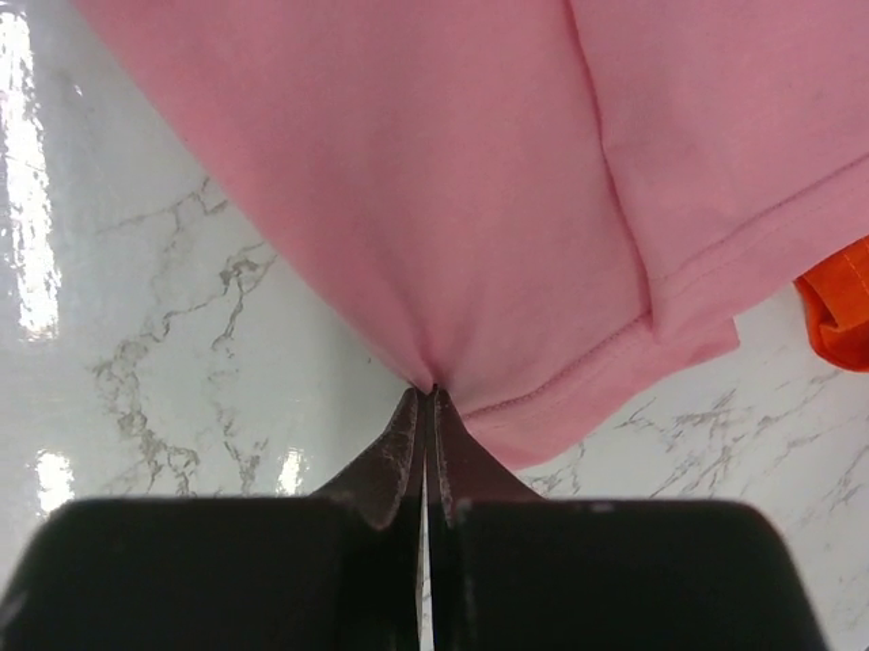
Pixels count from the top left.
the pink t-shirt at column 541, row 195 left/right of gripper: Right.
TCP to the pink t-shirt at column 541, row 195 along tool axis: 2.8 centimeters.
